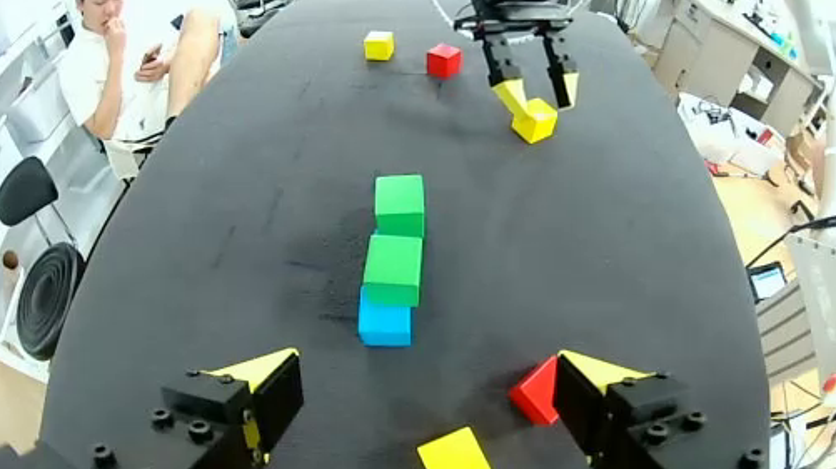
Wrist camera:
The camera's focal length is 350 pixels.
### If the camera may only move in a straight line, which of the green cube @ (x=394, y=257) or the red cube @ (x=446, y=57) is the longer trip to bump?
The red cube

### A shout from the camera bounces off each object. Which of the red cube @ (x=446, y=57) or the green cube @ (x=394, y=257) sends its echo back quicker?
The green cube

